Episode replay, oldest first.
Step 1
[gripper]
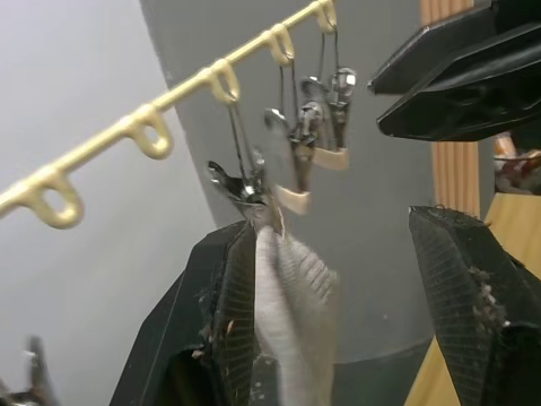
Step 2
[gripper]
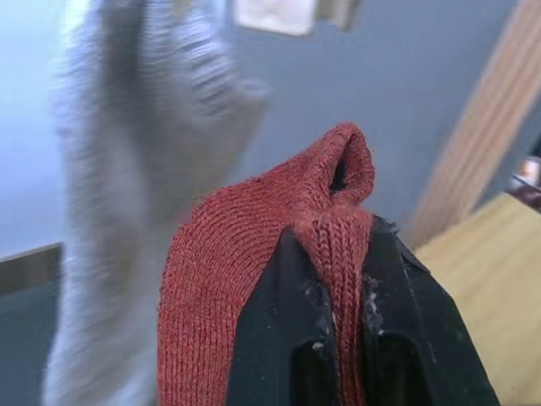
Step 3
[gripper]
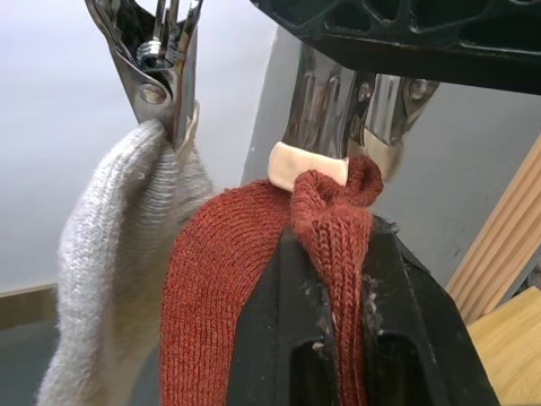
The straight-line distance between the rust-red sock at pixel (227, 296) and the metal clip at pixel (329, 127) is 2.0 inches.
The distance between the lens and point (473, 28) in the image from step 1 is 6.3 inches.
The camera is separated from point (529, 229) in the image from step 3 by 13.7 inches.
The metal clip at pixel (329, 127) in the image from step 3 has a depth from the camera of 4.5 inches.
